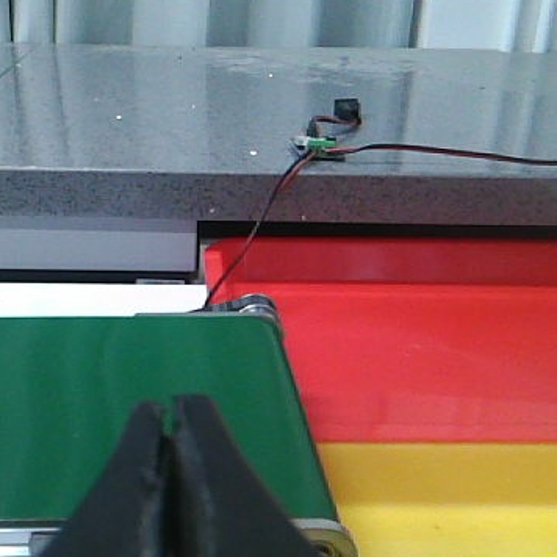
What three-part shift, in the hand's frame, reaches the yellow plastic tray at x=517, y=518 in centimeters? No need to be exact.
Right by 16 cm, down by 18 cm, forward by 20 cm
